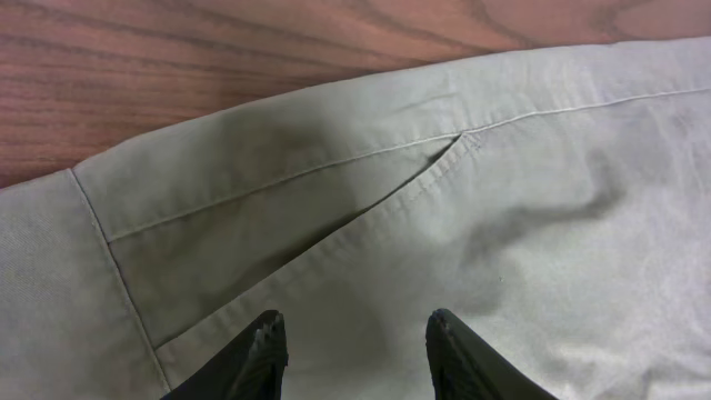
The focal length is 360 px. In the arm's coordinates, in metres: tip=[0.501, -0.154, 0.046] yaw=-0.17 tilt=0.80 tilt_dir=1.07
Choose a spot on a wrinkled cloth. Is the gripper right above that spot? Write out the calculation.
Wrinkled cloth: pixel (480, 187)
Going straight down, the gripper lands at: (310, 320)
Gap right in the image ≈ 0.086 m
Gap up in the image ≈ 0.066 m
Image right, in the arm's axes = (cos(yaw), sin(yaw)) = (cos(-0.17), sin(-0.17)) = (0.986, -0.169)
Image up, in the arm's axes = (-sin(yaw), cos(yaw)) = (0.169, 0.986)
Move = gap right * image right + gap up * image up = 0.086 * (0.986, -0.169) + 0.066 * (0.169, 0.986) = (0.096, 0.051) m
Goal = tip + move = (0.501, -0.154) + (0.096, 0.051) = (0.597, -0.103) m
Distance to move = sqrt(0.096^2 + 0.051^2) = 0.109 m
Lined up (within 0.02 m)? 0.109 >= 0.02, so no
